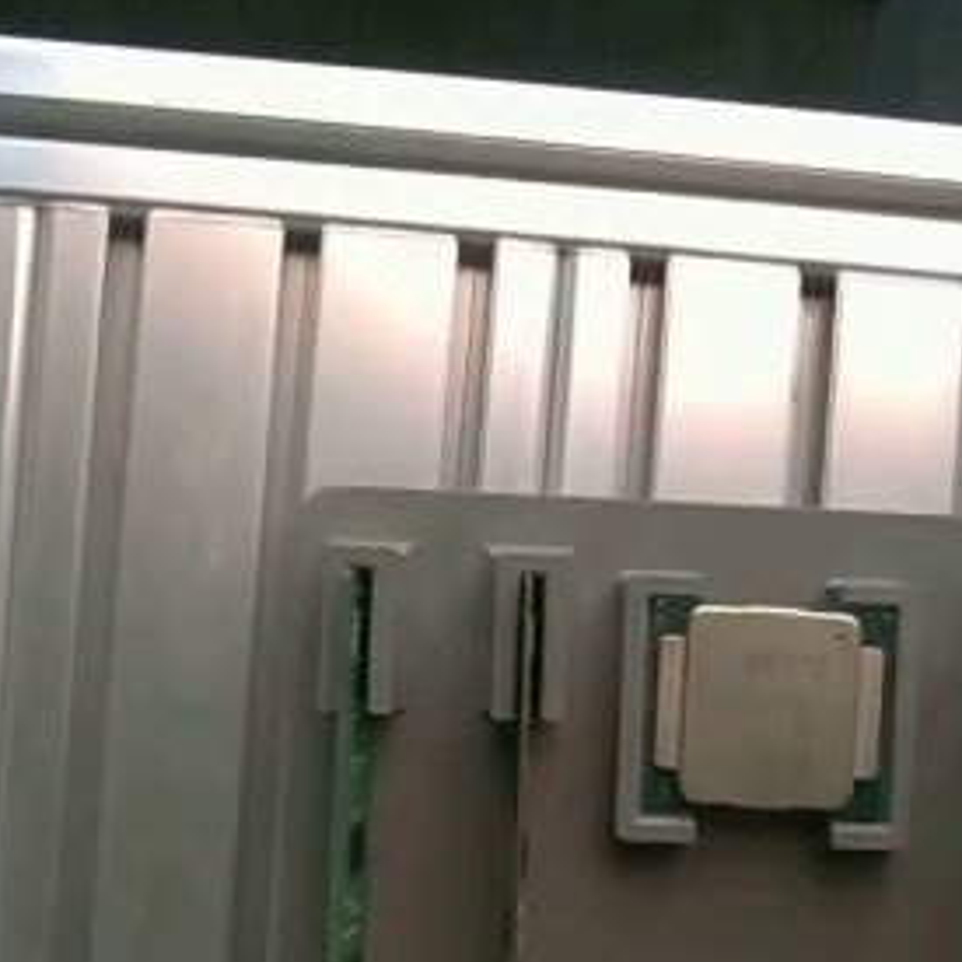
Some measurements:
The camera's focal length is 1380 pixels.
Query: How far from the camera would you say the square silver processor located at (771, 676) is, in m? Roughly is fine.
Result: 0.30 metres
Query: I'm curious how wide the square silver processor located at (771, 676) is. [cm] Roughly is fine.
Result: 4 centimetres
